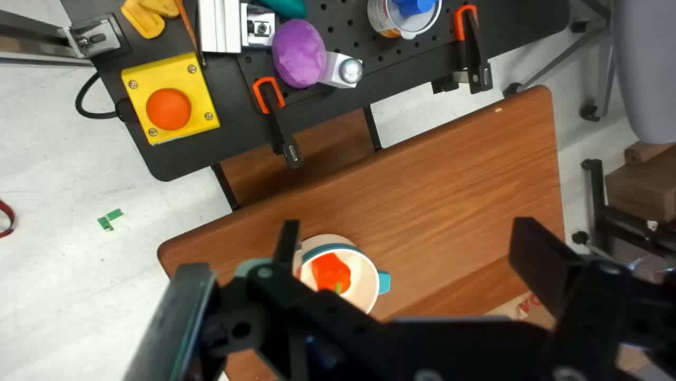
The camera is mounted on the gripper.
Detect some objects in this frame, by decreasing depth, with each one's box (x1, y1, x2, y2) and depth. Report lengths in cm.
cardboard box: [605, 147, 676, 223], 157.3 cm
gray office chair: [503, 0, 676, 144], 80.5 cm
black pegboard: [61, 0, 569, 181], 53.6 cm
white pot: [292, 234, 391, 313], 52.7 cm
black orange clamp: [432, 5, 493, 94], 52.4 cm
orange bell pepper: [311, 253, 351, 294], 50.4 cm
black pegboard: [238, 0, 462, 104], 46.8 cm
black orange clamp: [252, 77, 303, 169], 44.7 cm
purple plastic object: [272, 19, 327, 88], 41.3 cm
yellow plastic object: [120, 0, 165, 39], 40.6 cm
yellow plastic object: [121, 52, 220, 145], 38.1 cm

